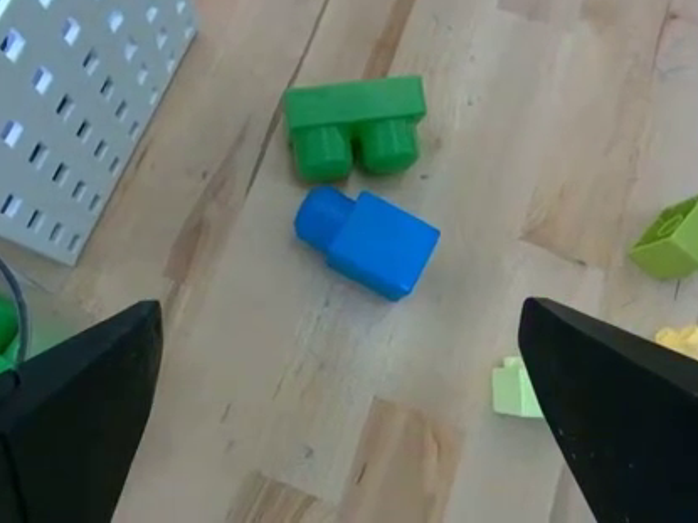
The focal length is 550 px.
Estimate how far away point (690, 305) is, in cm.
25.7
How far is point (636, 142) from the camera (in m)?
0.278
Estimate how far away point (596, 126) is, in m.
0.279
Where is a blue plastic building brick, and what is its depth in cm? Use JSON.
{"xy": [377, 243], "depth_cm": 22.9}
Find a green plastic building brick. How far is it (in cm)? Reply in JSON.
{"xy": [693, 229], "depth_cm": 23.3}
